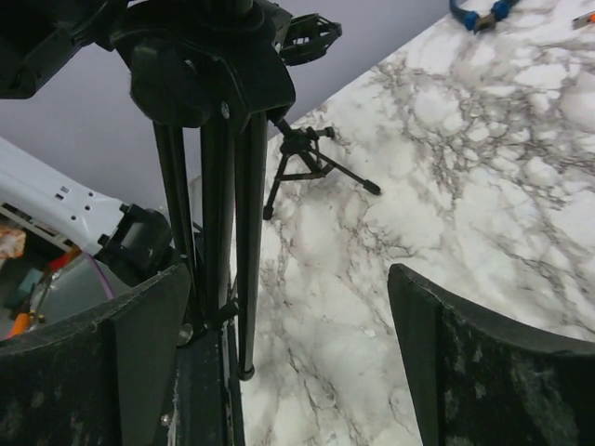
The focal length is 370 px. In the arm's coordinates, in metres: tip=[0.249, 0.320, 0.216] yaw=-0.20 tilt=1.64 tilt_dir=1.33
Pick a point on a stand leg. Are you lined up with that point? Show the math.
Stand leg: pixel (251, 216)
Going straight down, the gripper lands at: (430, 415)
Error right in the image ≈ -0.015 m
Error up in the image ≈ 0.035 m
Image right, in the arm's axes = (cos(yaw), sin(yaw)) = (cos(-0.20), sin(-0.20)) = (0.980, -0.199)
Image up, in the arm's axes = (-sin(yaw), cos(yaw)) = (0.199, 0.980)
Move = error right · image right + error up · image up = -0.015 · (0.980, -0.199) + 0.035 · (0.199, 0.980) = (-0.008, 0.037) m
Target = tip + move = (0.249, 0.320) + (-0.008, 0.037) = (0.241, 0.357) m
Distance to move = √((-0.008)² + 0.037²) = 0.038 m
Lined up (within 0.02 m)? 0.038 ≥ 0.02, so no
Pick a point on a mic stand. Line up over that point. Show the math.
Mic stand: pixel (298, 139)
Going straight down, the gripper lands at: (430, 415)
Error right in the image ≈ -0.059 m
Error up in the image ≈ 0.307 m
Image right, in the arm's axes = (cos(yaw), sin(yaw)) = (cos(-0.20), sin(-0.20)) = (0.980, -0.199)
Image up, in the arm's axes = (-sin(yaw), cos(yaw)) = (0.199, 0.980)
Move = error right · image right + error up · image up = -0.059 · (0.980, -0.199) + 0.307 · (0.199, 0.980) = (0.003, 0.313) m
Target = tip + move = (0.249, 0.320) + (0.003, 0.313) = (0.252, 0.633) m
Distance to move = √(0.003² + 0.313²) = 0.313 m
Lined up already (within 0.02 m)? 0.313 ≥ 0.02, so no
